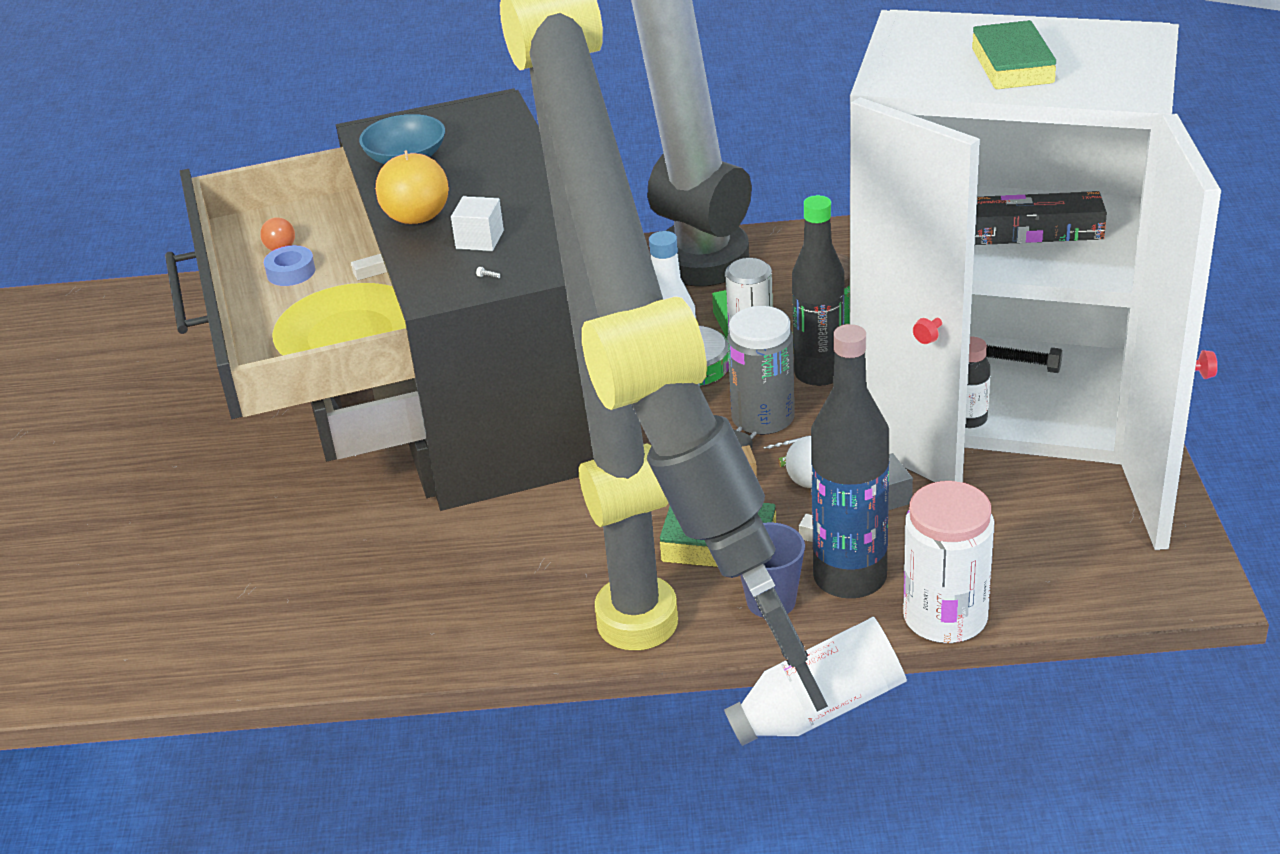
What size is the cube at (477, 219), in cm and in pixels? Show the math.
Real span ~ 5.6 cm
Endpoints: (477, 197), (477, 249)
Apparent span = 249 - 197 = 52 px
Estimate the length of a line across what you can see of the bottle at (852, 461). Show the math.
Real span ~ 7.4 cm
Endpoints: (811, 461), (888, 461)
Apparent span = 888 - 811 = 77 px
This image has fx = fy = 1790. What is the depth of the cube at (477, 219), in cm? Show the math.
Depth = focal length * real span / apparent span = 1790 * 5.6 / 52 = 192.8 cm
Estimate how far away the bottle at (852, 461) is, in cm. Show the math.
Depth = focal length * real span / apparent span = 1790 * 7.4 / 77 = 172.0 cm
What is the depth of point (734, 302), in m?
2.073
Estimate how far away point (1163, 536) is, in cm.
182.5
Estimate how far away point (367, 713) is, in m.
1.763
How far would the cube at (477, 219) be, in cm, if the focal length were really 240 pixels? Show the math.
Depth = focal length * real span / apparent span = 240 * 5.6 / 52 = 25.8 cm
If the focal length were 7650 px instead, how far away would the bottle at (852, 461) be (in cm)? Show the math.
Depth = focal length * real span / apparent span = 7650 * 7.4 / 77 = 735.2 cm
